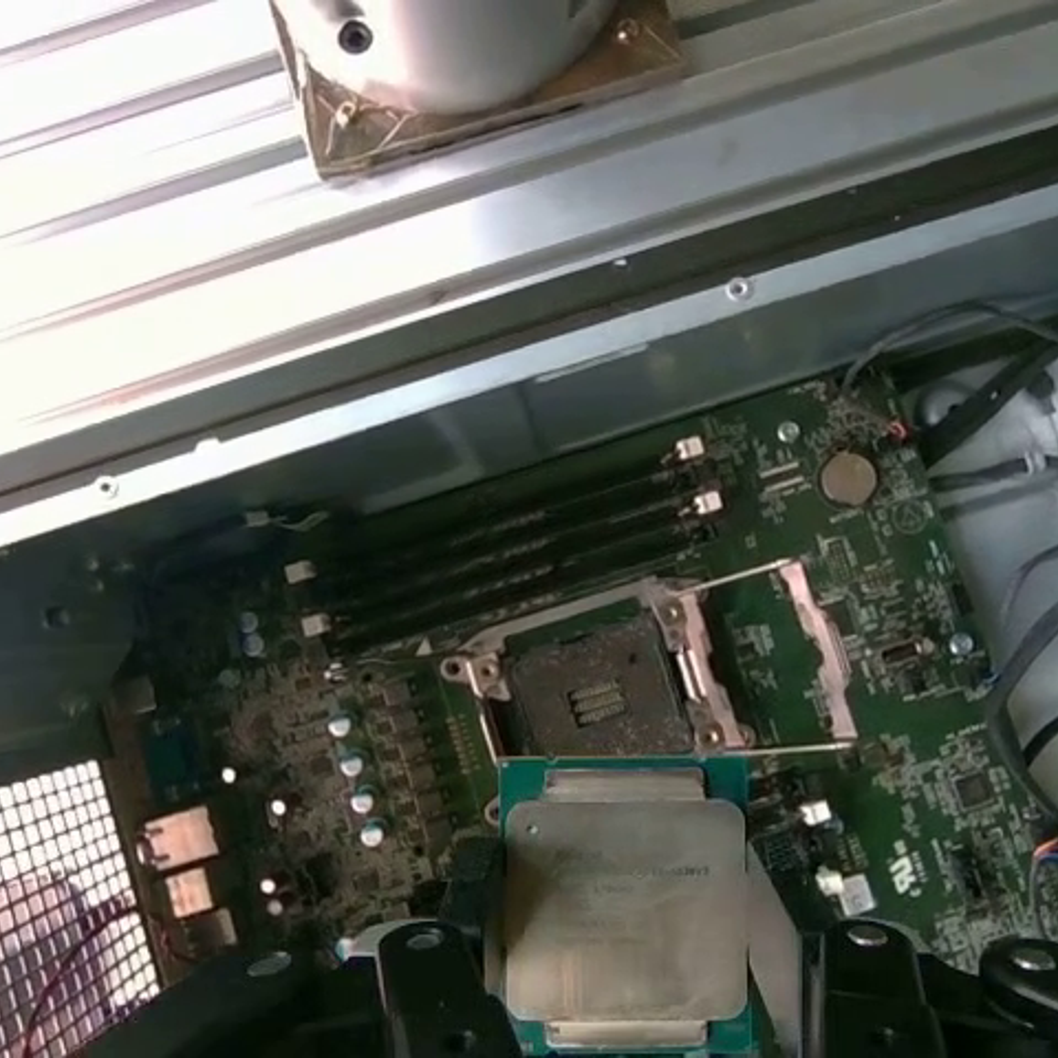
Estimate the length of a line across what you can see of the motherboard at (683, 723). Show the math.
True span: about 28.4 cm
Opposite edges: (218, 834), (984, 652)
Span in pixels = sqrt((984 - 218)^2 + (834 - 652)^2) = 787 px
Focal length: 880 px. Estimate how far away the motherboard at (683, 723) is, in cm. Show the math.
Depth = focal length * true span / span in pixels = 880 * 28.4 / 787 = 31.8 cm
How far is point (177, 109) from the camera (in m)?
0.372
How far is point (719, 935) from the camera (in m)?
0.154
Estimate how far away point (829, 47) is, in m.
0.363
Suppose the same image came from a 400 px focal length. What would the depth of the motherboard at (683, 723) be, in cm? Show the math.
Depth = focal length * true span / span in pixels = 400 * 28.4 / 787 = 14.4 cm
